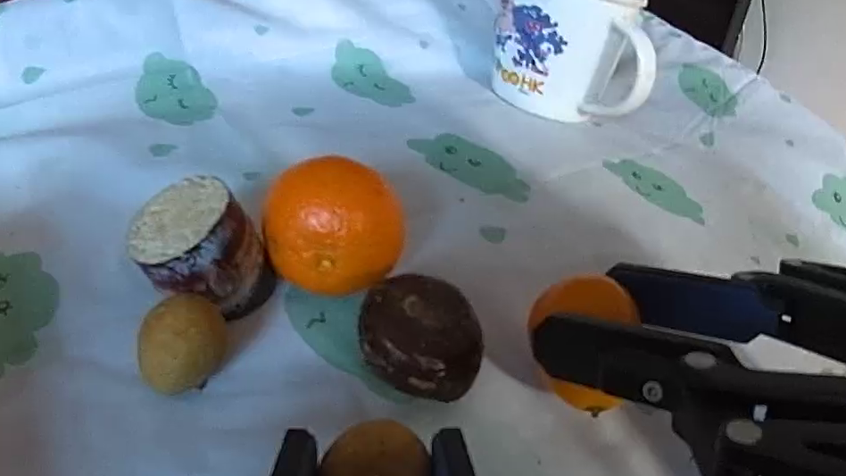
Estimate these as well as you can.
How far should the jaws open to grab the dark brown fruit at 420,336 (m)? 0.037 m.
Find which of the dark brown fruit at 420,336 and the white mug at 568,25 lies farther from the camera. The white mug.
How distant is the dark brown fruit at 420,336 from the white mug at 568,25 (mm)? 237 mm.
